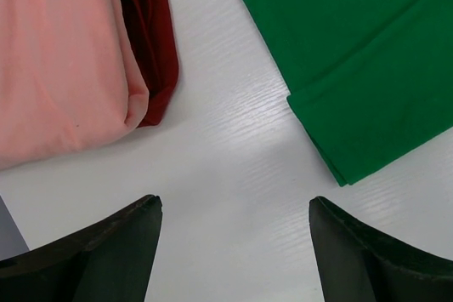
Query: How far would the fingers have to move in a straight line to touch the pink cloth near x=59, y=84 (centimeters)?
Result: 16.3
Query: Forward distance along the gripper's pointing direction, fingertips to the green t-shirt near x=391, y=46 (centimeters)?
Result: 11.7
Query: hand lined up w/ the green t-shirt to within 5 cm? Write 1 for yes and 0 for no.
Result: 0
